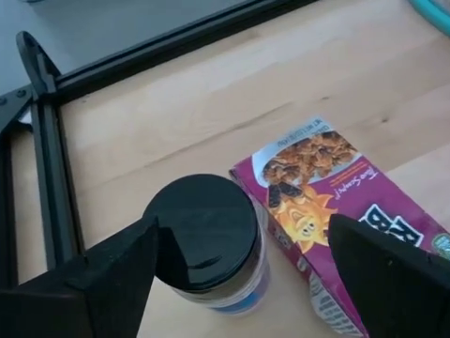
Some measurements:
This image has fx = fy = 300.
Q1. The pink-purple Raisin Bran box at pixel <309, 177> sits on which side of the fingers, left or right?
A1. Right, I think.

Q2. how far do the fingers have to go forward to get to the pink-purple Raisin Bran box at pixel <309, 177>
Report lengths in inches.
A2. About 3 in, forward only.

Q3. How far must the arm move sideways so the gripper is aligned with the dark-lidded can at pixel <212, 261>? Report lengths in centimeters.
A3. For the dark-lidded can at pixel <212, 261>: 1 cm to the left.

